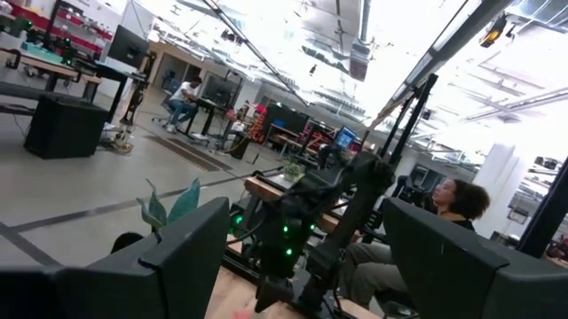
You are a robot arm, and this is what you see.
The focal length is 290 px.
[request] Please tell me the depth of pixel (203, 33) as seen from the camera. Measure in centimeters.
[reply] That's 542 cm.
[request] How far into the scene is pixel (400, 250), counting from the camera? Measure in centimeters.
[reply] About 9 cm from the camera.
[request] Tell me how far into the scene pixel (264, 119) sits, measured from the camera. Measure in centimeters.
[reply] It's about 556 cm away.
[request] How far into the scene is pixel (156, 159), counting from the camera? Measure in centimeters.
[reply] 418 cm.
